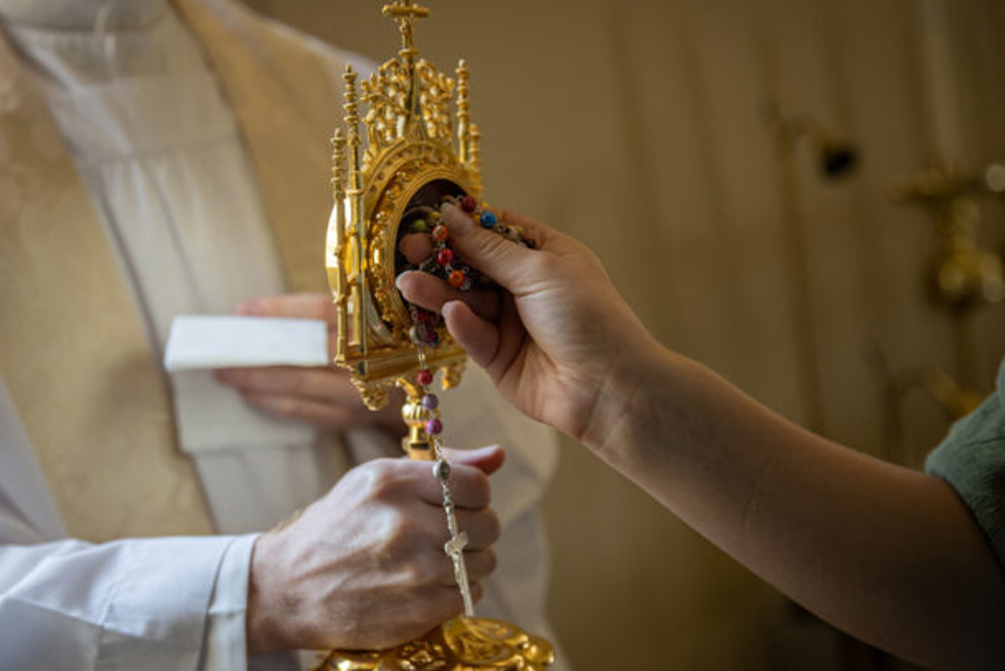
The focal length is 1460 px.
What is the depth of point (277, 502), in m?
0.848
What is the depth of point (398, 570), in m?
0.685
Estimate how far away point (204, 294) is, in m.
0.871
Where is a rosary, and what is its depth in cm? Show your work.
Pixel: (431, 338)
Edge pixels: (447, 196), (464, 613)
Size in the image = √((464 − 447)² + (613 − 196)²) = 417 px
Real size ≈ 18.5 cm
Depth = focal length × real size ÷ size in the image = 1460 × 18.5 ÷ 417 = 64.8 cm
